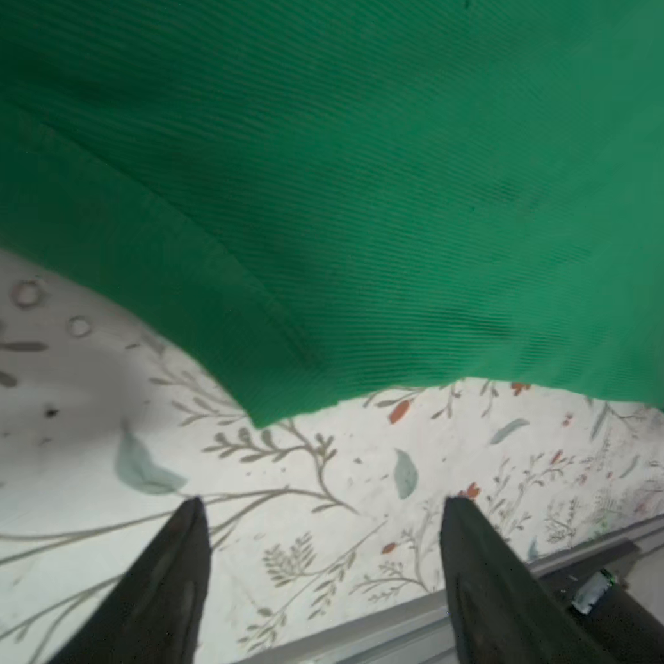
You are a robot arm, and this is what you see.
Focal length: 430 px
does the green fabric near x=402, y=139 fall within 7 inches of gripper tips
Yes or no? -> yes
